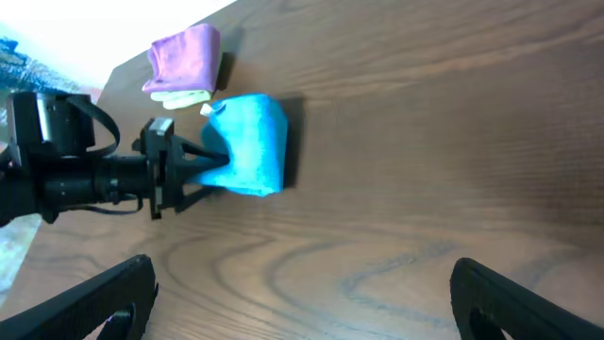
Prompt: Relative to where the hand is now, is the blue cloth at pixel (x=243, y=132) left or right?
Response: left

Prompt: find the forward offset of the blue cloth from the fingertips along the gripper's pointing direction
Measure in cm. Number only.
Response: 28.5

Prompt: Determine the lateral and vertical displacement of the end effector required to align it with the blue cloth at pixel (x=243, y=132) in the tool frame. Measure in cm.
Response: left 6.9, down 4.4

